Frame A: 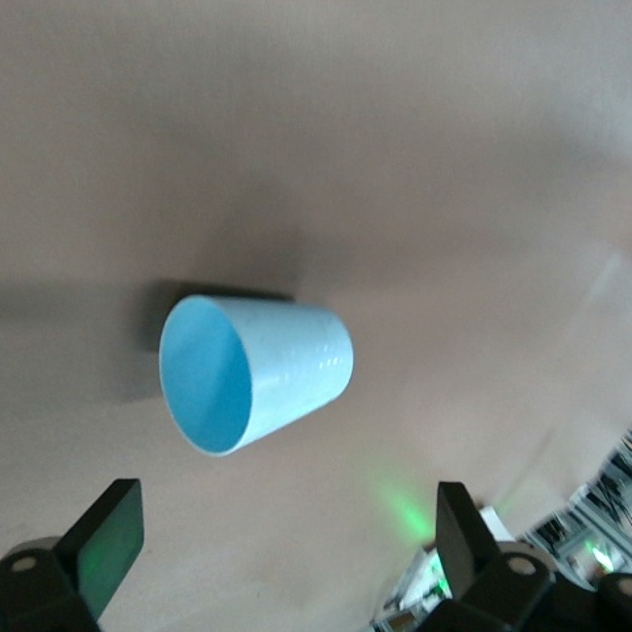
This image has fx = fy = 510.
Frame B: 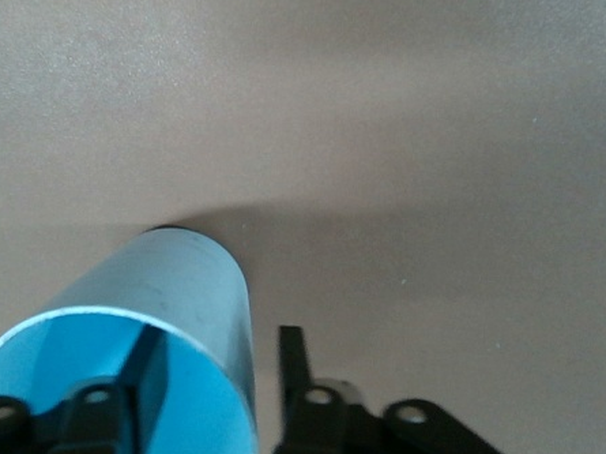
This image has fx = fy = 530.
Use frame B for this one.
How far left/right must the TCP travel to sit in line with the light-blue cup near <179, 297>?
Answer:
Left by 0.9 centimetres
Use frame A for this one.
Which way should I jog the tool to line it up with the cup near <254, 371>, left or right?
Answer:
Left
